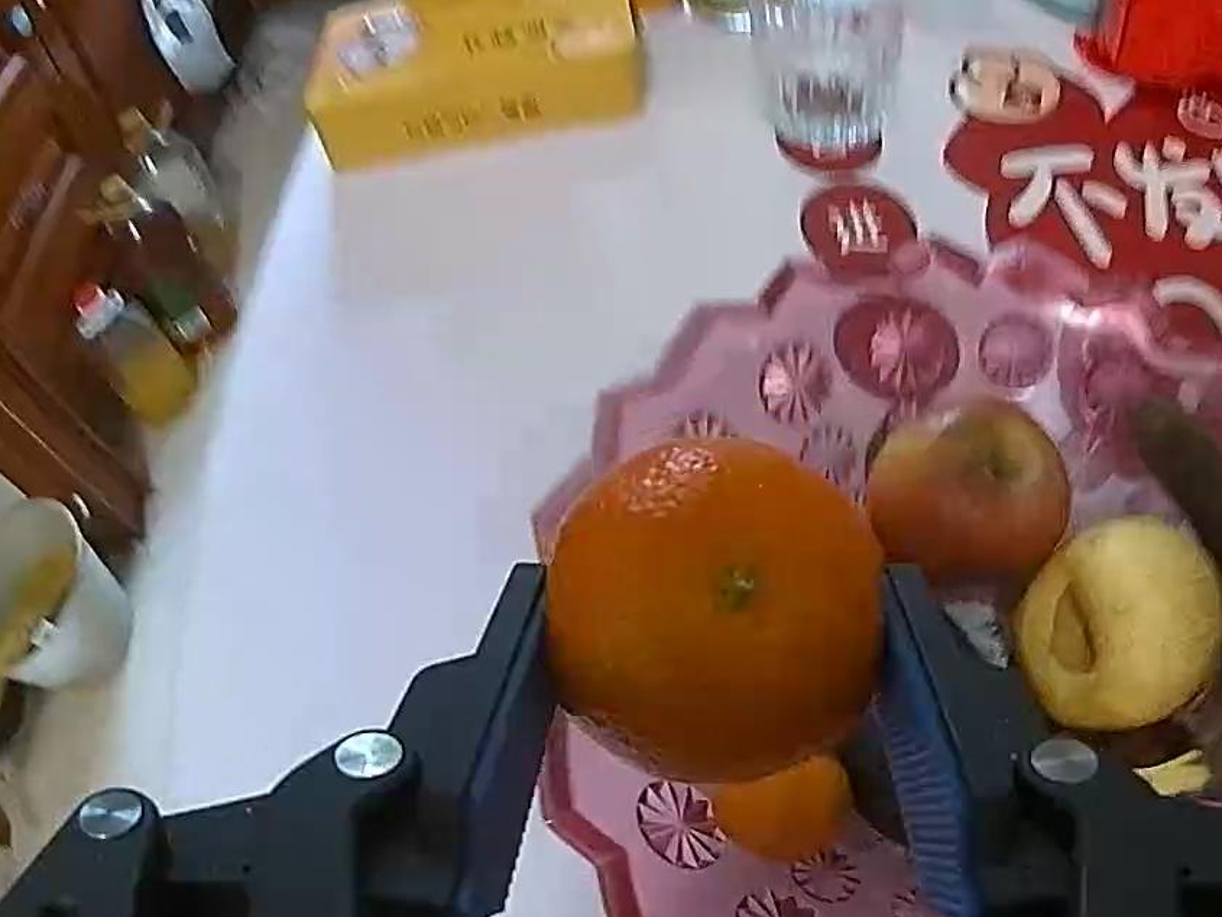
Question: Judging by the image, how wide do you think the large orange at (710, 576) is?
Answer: Maybe 4.0 centimetres.

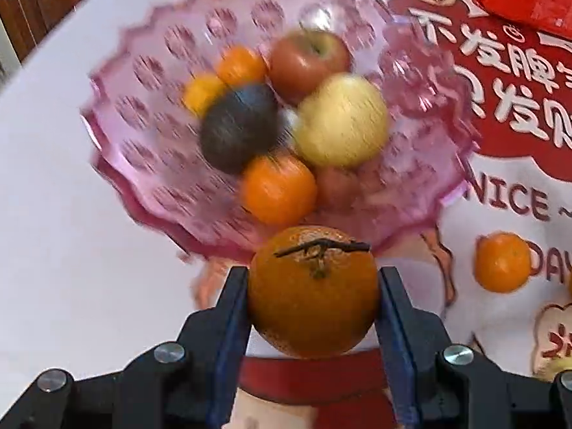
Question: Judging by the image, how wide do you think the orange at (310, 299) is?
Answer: Maybe 3.6 centimetres.

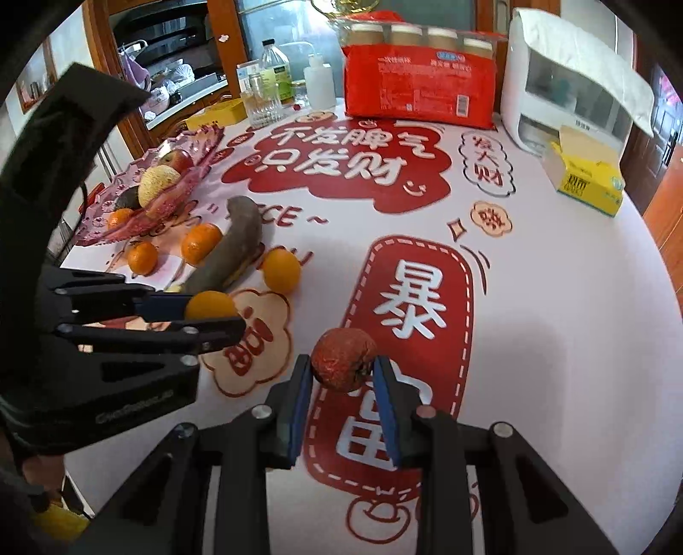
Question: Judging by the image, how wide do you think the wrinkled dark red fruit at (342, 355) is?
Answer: Maybe 2.8 centimetres.

